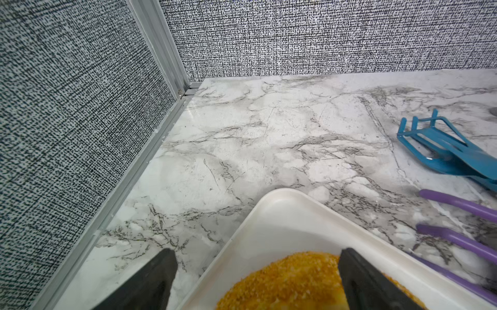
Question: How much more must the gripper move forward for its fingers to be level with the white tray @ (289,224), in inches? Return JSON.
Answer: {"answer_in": 2.6}

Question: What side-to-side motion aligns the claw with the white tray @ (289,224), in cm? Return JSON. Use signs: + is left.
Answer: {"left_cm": -3.6}

